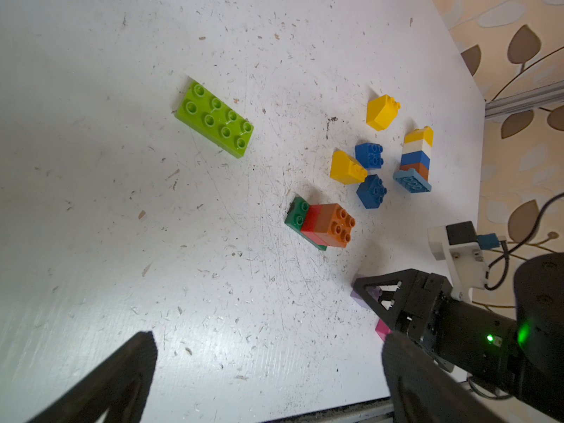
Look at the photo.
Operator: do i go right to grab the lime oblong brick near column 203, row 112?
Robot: No.
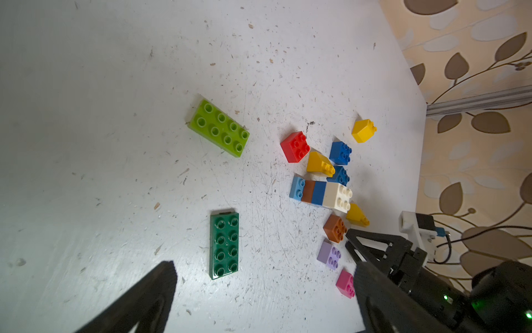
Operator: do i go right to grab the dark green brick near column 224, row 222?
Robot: No.
